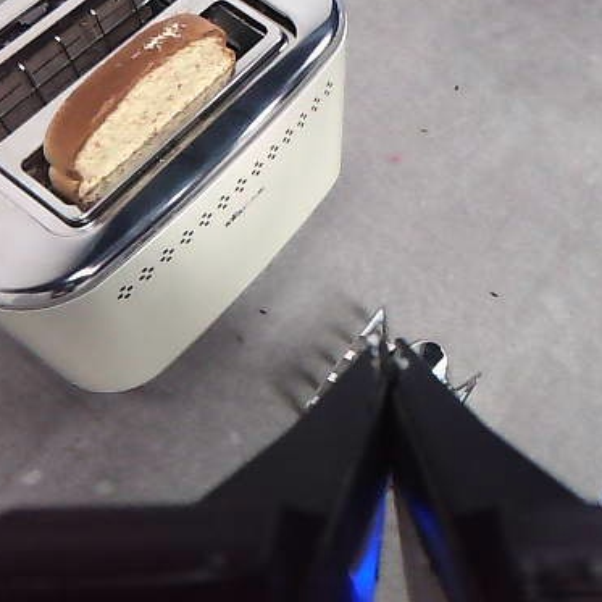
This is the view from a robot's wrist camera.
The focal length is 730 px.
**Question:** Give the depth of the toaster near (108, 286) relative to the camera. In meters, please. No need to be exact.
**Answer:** 0.35 meters

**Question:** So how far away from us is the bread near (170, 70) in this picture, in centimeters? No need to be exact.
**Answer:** 34 centimeters

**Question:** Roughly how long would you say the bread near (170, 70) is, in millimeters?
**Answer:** 104 millimeters

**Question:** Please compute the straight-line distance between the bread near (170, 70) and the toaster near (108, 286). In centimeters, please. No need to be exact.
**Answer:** 11 centimeters

